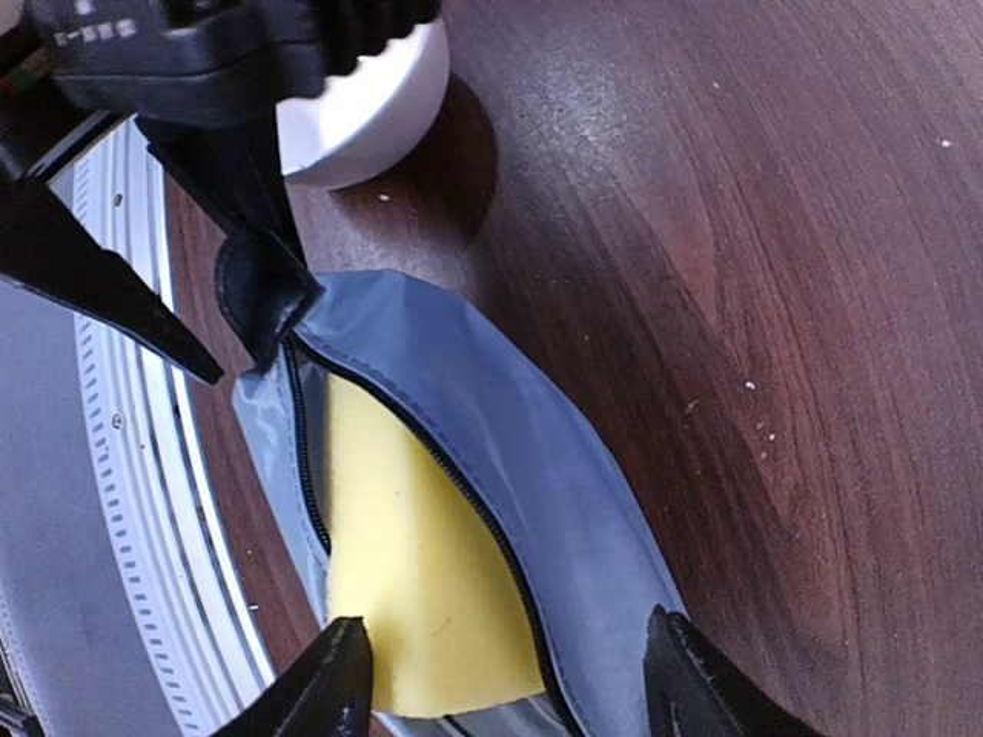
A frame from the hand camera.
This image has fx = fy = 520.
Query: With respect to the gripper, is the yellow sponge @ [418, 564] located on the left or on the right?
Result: left
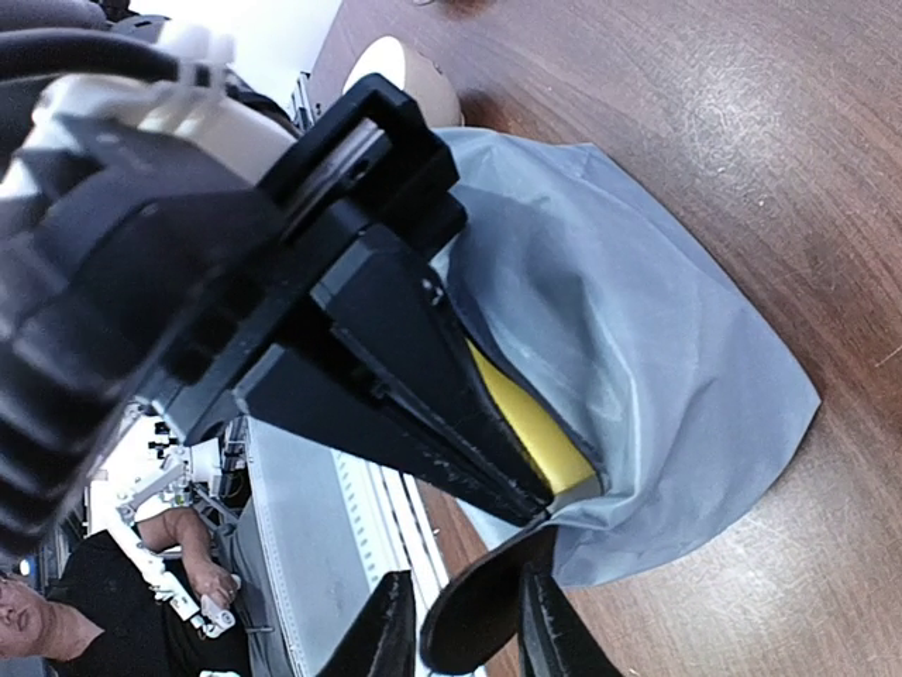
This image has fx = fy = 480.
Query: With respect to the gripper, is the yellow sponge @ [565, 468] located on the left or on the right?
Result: right
